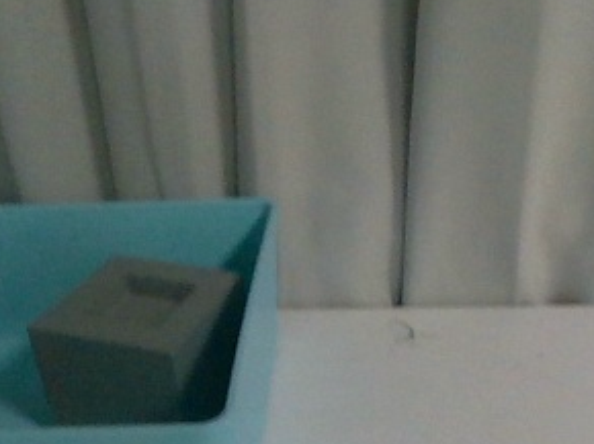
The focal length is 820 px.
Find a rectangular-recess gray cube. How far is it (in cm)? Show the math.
Location: (117, 348)
Edge pixels: (31, 341), (207, 341)
Apparent size = 207 − 31 = 176 px
Actual size ≈ 9.6 cm
Distance = focal length × actual size / apparent size = 820 × 9.6 / 176 = 44.7 cm
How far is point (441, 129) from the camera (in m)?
0.529
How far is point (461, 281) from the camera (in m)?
0.611
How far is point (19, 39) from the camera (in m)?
0.487
